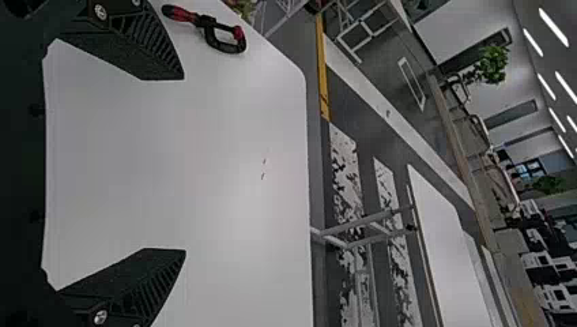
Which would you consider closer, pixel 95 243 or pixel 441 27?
pixel 95 243

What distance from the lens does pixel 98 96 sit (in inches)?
16.03

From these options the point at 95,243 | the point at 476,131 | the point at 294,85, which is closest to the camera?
the point at 95,243

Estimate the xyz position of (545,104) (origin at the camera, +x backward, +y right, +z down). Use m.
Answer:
(-7.694, 6.614, -1.522)

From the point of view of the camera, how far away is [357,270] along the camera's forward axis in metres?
1.984

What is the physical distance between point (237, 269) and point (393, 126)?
12.620ft

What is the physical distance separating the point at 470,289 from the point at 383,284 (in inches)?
39.15

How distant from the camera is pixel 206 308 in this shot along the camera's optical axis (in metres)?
0.400

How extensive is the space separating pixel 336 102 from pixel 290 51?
66.3cm

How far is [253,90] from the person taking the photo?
0.679 m

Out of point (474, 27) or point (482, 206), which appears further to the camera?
point (474, 27)

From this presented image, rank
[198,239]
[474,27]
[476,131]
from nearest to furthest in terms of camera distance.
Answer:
[198,239]
[474,27]
[476,131]

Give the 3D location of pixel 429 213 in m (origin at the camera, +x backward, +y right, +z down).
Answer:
(-1.280, 0.592, 0.222)

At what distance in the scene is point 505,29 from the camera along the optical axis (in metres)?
7.063

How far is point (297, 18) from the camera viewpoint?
300.1 centimetres

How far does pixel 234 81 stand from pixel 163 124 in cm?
22.5

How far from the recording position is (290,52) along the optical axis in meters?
2.569

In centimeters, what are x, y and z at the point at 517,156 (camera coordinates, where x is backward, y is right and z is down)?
(-858.2, 658.0, -18.1)

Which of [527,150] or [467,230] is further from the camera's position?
[527,150]

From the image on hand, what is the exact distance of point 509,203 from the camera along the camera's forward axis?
6.957m

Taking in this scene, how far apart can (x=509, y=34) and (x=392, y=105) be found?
207.21 inches

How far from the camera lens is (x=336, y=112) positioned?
278.2 centimetres

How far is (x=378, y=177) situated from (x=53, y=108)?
110.24 inches
